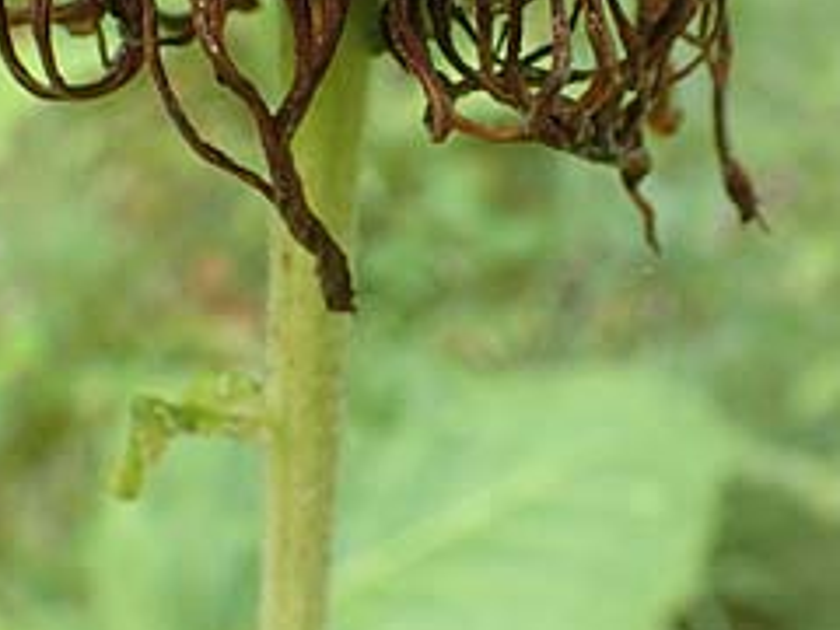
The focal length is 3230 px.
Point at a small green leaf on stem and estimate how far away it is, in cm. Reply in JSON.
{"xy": [187, 418], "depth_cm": 22.0}
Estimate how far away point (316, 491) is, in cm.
22.4
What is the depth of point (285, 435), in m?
0.223
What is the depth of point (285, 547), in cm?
22.6
